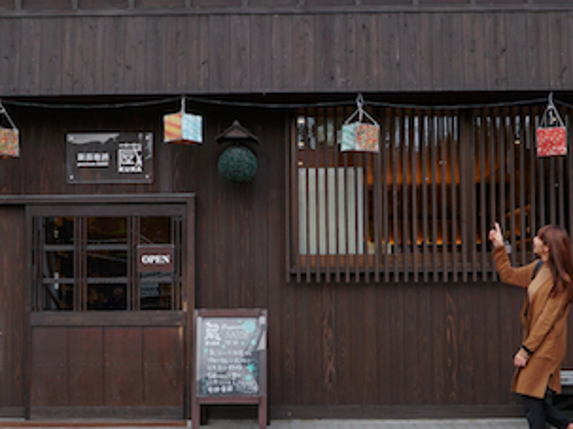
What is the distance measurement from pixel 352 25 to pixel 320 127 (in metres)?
1.19

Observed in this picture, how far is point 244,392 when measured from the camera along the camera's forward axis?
8.48 m

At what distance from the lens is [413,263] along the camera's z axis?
937 centimetres

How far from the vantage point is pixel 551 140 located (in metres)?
8.92

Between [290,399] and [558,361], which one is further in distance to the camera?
[290,399]

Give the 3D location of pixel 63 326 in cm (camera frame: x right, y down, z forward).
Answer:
(-250, 126, 927)

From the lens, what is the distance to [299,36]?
358 inches

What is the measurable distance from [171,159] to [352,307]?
2667mm

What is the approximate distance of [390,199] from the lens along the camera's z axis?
9.46 meters

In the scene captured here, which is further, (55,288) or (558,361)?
(55,288)

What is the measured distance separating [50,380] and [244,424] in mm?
2230

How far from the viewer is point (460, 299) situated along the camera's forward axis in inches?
370

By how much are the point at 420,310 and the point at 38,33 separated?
5222mm

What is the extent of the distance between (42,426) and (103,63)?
4055 millimetres

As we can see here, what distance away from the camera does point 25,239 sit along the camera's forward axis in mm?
9403

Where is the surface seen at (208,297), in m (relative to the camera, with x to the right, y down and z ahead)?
(-0.89, 0.95, 9.45)

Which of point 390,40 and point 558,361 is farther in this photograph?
point 390,40

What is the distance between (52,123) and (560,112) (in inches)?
229

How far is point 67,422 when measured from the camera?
30.0 ft

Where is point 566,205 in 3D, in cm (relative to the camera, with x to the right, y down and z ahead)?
(314, -10, 940)

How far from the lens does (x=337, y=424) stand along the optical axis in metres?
9.08
